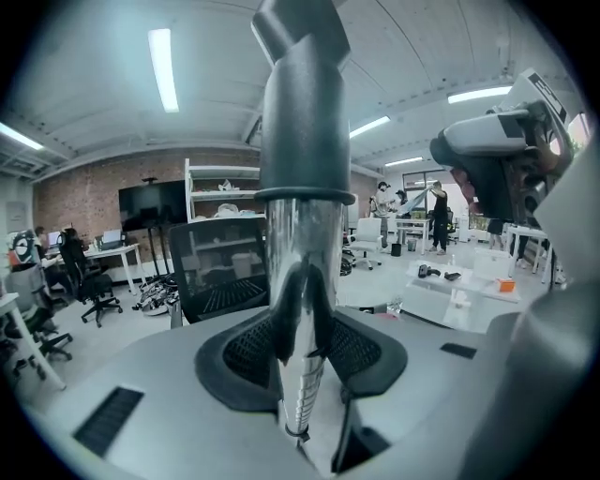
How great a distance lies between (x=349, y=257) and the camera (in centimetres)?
312.4

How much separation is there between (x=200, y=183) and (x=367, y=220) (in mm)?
3597

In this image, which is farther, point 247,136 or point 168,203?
point 247,136

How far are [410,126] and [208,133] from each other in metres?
4.84

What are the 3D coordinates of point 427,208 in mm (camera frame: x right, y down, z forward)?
(5931, -1406, 5235)

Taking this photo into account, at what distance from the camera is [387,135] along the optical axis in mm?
3072

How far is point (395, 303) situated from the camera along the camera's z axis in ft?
4.73

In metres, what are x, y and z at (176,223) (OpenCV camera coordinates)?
(-2.207, -0.276, 2.104)

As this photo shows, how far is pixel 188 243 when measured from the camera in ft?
1.99

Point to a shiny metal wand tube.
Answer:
(302, 263)

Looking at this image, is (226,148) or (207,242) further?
(226,148)

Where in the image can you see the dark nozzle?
(300, 113)

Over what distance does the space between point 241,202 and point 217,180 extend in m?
0.71

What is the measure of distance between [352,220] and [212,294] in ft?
14.39

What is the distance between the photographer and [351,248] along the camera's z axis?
2.68 metres

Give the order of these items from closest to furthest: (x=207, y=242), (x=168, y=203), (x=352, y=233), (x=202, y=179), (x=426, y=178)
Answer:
(x=207, y=242) < (x=168, y=203) < (x=202, y=179) < (x=352, y=233) < (x=426, y=178)

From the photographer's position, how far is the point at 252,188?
3193mm

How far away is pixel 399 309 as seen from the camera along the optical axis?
128.3cm

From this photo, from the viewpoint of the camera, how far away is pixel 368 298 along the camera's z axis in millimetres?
1618
